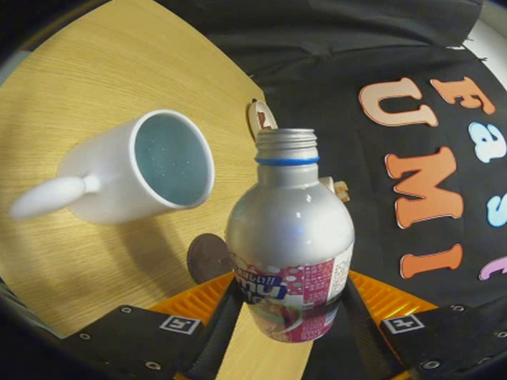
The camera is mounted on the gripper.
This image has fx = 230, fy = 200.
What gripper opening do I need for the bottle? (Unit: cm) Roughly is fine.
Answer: 6 cm.
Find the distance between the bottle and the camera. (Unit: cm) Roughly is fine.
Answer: 10 cm.
